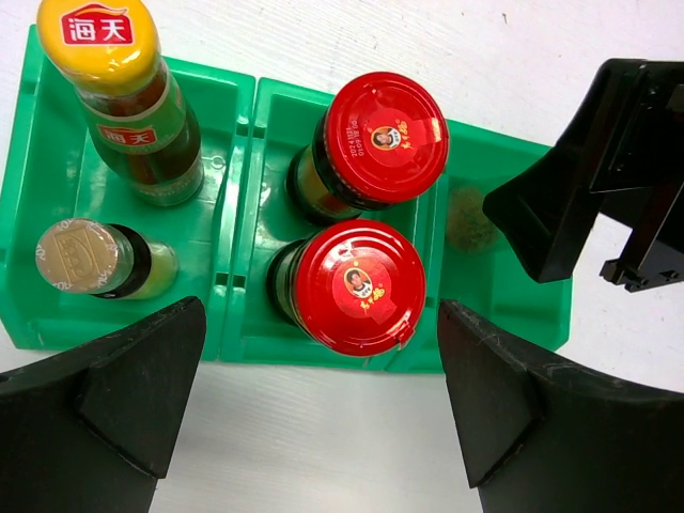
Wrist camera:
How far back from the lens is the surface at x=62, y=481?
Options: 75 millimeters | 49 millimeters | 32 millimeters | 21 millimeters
75 millimeters

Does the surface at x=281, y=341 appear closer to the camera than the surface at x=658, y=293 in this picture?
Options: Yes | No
Yes

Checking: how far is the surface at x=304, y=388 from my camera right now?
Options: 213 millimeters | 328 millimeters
328 millimeters

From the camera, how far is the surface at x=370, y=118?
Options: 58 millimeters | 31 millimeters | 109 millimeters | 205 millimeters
205 millimeters

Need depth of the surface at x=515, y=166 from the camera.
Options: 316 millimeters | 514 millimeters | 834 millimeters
316 millimeters

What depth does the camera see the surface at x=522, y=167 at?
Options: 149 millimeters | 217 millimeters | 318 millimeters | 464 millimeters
318 millimeters

